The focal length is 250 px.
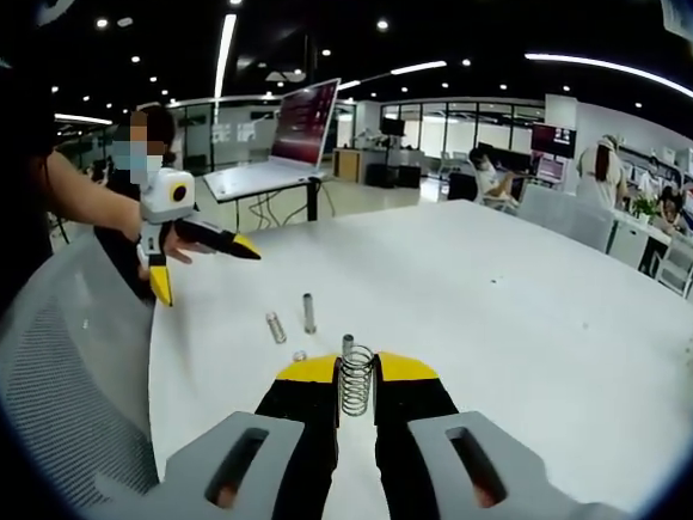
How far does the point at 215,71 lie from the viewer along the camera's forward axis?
3.396 metres

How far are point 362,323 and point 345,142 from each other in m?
5.692

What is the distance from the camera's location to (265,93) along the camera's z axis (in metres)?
4.522

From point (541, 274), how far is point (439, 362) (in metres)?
0.401

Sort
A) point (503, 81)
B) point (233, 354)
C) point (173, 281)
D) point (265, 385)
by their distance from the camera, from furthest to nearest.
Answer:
point (503, 81) > point (173, 281) > point (233, 354) > point (265, 385)

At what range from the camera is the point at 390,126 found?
14.495 feet

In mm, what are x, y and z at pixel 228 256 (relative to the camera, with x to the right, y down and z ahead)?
(-260, -5, 519)

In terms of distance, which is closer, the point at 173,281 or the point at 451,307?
the point at 451,307

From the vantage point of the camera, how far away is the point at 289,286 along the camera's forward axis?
0.429 m

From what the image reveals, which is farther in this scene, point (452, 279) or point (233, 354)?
point (452, 279)

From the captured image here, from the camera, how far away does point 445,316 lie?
358mm

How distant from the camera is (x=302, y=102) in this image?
0.609 metres

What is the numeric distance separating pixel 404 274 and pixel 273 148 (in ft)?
2.004

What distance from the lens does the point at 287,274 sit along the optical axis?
46.4 cm

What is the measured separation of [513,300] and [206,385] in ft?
1.600

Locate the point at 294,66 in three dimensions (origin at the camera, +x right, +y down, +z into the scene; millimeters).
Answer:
(-1030, -3744, 3804)

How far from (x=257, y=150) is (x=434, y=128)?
13.360ft

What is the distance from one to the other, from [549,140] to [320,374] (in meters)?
3.503

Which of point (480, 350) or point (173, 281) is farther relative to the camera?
point (173, 281)

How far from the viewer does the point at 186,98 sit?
3888 mm

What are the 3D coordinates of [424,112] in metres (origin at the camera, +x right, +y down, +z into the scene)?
(1.848, -3.432, 5.035)

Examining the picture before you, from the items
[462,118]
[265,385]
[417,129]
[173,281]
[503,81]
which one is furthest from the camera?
[417,129]

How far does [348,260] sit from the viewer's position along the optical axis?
524 mm
